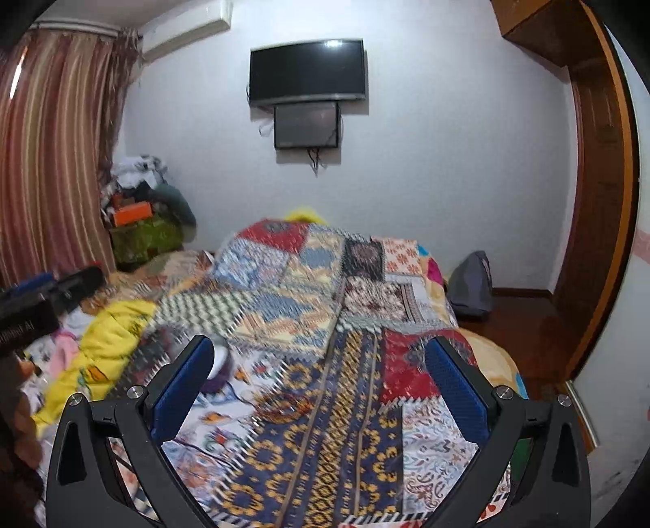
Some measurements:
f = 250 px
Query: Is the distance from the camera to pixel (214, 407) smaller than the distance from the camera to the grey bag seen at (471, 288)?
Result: Yes.
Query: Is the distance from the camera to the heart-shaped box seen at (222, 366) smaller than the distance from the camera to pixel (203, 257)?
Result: Yes.
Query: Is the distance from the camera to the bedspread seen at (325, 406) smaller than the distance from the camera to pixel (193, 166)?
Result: Yes.
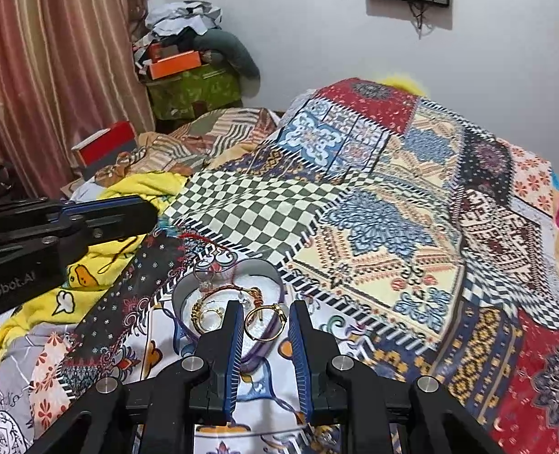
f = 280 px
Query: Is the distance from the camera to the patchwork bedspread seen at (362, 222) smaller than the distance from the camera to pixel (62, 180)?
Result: Yes.
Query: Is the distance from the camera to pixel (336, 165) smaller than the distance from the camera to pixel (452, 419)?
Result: No.
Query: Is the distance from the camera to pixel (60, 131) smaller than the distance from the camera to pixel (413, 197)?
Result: No.
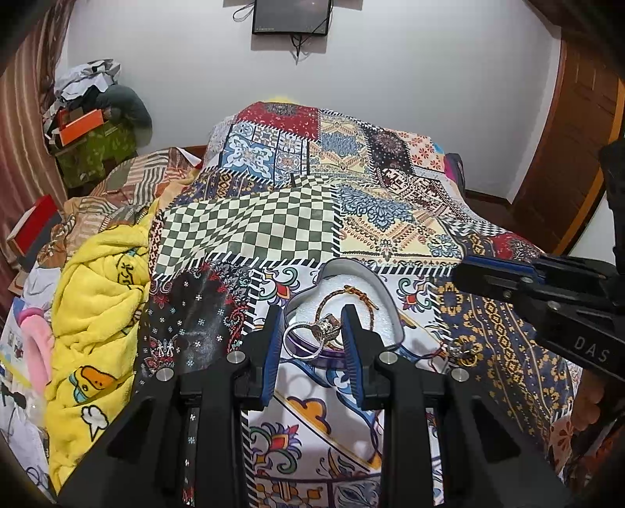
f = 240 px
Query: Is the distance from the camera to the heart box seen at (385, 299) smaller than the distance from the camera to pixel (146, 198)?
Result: Yes.
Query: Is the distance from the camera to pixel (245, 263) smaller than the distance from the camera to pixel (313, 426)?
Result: No.
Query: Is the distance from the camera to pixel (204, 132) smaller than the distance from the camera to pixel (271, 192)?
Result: No.
